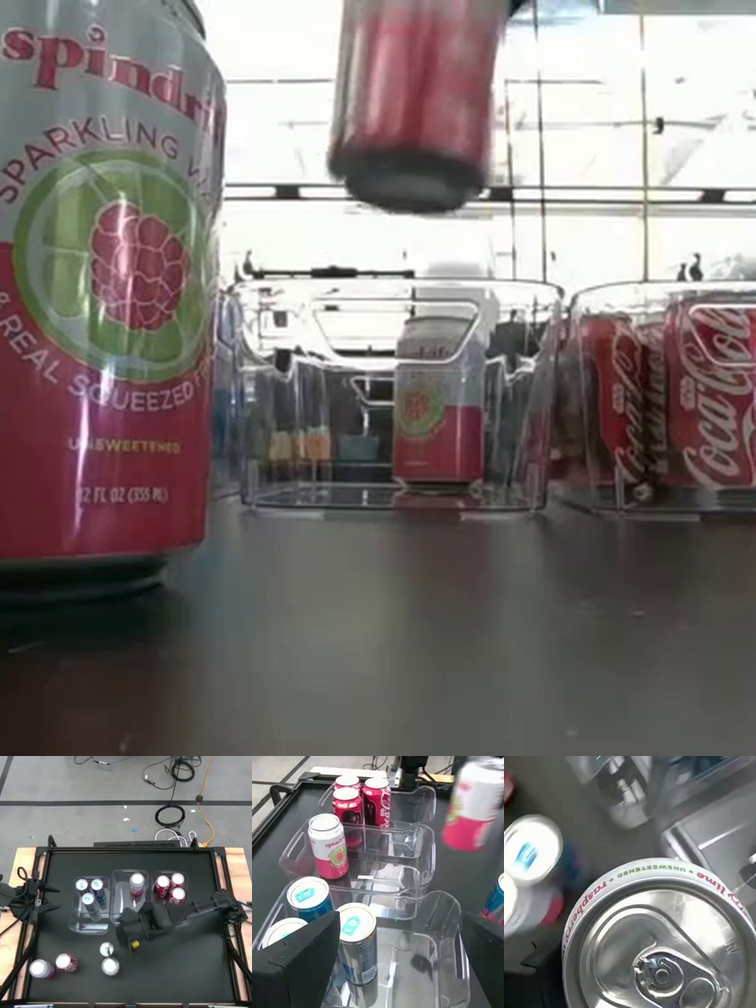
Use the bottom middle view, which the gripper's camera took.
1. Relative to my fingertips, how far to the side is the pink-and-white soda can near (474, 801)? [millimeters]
Looks like 82 mm right.
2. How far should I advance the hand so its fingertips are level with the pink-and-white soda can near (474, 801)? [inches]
I'd say 5.7 in.
